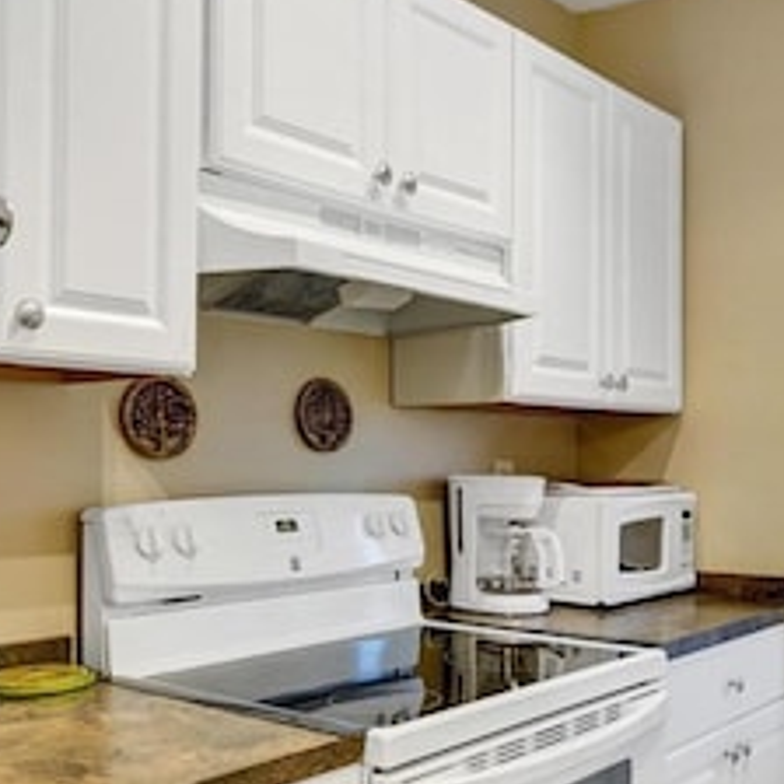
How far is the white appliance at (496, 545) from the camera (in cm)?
243.2
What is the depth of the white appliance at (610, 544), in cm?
250.8
